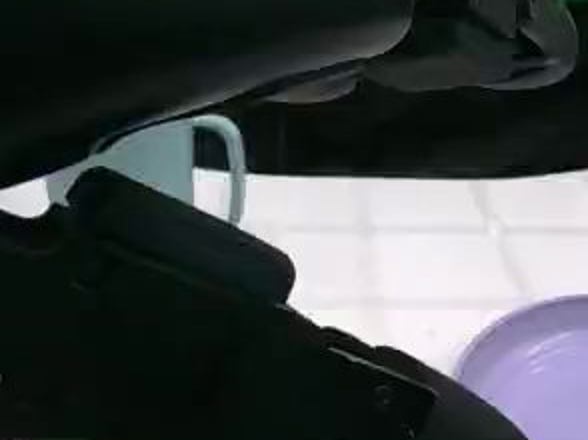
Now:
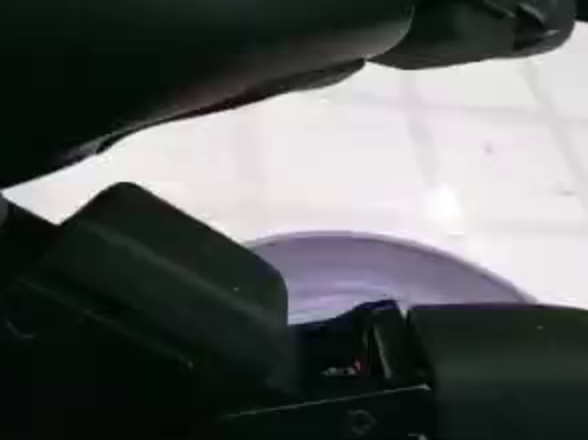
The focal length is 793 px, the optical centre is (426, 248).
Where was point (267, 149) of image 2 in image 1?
[527, 267]
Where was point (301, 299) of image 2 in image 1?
[586, 342]
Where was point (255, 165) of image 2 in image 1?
[521, 277]
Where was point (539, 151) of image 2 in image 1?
out of view
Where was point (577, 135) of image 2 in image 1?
out of view
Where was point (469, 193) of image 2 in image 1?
out of view
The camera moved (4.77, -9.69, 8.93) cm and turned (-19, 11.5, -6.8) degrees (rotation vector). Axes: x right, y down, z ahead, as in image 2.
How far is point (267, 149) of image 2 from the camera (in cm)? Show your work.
In image 1: (527, 267)
Lens distortion: small
Without the rotation = (527, 267) rotated by (19, -11.5, 6.8) degrees = (380, -1)
Disparity in y = -1 - 149 = -150 px
Pixels from centre = -1 - 248 = -249 px
Depth = (focal length * move down - pixels from centre * move ahead) / disparity = (793 * (-9.69) - (-249) * 8.93) / (-150) = (-7684.17 - (-2223.57)) / (-150) = -5460.6 / (-150) = 36.4 cm
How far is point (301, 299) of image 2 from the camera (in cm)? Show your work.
In image 1: (586, 342)
Lens distortion: small
Without the rotation = (586, 342) rotated by (19, -11.5, 6.8) degrees = (428, 85)
Disparity in y = 85 - 299 = -214 px
Pixels from centre = 85 - 248 = -163 px
Depth = (focal length * move down - pixels from centre * move ahead) / disparity = (793 * (-9.69) - (-163) * 8.93) / (-214) = (-7684.17 - (-1455.59)) / (-214) = -6228.58 / (-214) = 29.1 cm
